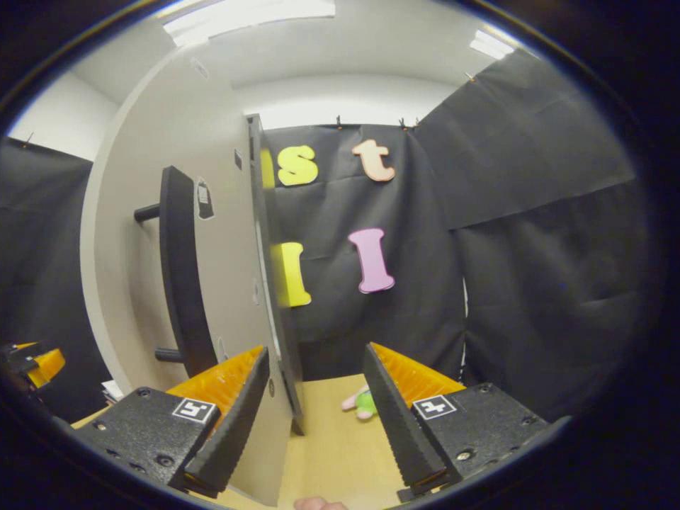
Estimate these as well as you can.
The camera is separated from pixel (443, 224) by 94 cm.
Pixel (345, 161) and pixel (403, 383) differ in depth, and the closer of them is pixel (403, 383).
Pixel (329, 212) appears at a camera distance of 97 cm.
